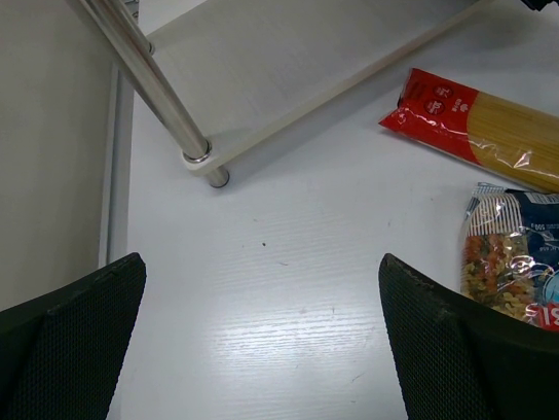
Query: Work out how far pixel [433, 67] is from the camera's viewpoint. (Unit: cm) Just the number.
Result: 47.4
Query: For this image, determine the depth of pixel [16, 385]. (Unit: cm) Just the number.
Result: 7.6
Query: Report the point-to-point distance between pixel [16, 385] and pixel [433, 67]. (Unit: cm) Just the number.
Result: 50.1
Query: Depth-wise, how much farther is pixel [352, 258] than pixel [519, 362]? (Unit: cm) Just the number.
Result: 34.6
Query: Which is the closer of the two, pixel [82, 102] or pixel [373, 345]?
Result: pixel [373, 345]
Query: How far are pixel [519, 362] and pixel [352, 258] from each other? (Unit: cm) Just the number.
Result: 34.9
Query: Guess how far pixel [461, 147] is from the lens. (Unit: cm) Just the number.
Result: 40.7
